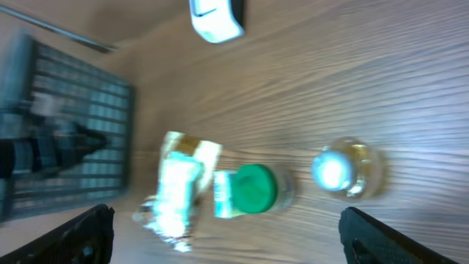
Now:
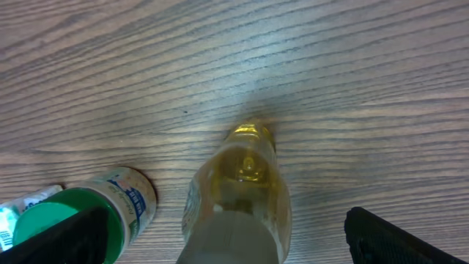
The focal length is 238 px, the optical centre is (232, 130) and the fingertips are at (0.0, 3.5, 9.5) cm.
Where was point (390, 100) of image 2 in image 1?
out of view
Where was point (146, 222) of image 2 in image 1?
[288, 201]
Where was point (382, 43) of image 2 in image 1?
out of view
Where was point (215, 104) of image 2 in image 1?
[345, 134]
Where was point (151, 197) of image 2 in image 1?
[293, 187]
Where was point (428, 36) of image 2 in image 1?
out of view
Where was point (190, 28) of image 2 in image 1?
[336, 88]
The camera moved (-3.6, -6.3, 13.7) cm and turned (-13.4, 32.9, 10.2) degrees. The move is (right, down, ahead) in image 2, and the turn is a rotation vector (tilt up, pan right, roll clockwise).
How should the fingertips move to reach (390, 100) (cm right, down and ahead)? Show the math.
Same point in image 1: out of view, so can't triangulate
Depth by eye ≈ 19.8 cm
Right of the camera ≈ 13.3 cm
Down from the camera ≈ -2.6 cm
Offset = (right, down, depth) - fingertips = (13.3, -2.6, 19.8) - (0.0, 3.5, 9.5) = (13.3, -6.1, 10.3) cm
Is that point where the fingertips would close? no
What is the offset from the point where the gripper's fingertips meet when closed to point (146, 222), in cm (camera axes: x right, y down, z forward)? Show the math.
Same point in image 1: (288, 201)
Lens distortion: small
Without the rotation = (288, 201) rotated by (13.4, -32.9, -10.2) degrees = (154, 145)
Parallax in y = 145 - 222 = -77 px
Pixels from centre = 145 - 130 = 15 px
Depth = (focal length * move down - pixels from centre * move ahead) / parallax = (238 * (-6.3) - 15 * 13.7) / (-77) = (-1499.4 - 205.5) / (-77) = -1704.9 / (-77) = 22.1 cm
Right of the camera = (x - centre x) * depth / focal length = (146 - 232) * 22.1 / 238 = -8.0 cm
Down from the camera = (y - centre y) * depth / focal length = (222 - 130) * 22.1 / 238 = 8.5 cm
Offset = (right, down, depth) - fingertips = (-8.0, 8.5, 22.1) - (0.0, 3.5, 9.5) = (-8.0, 5.0, 12.6) cm
Is that point where the fingertips would close? no
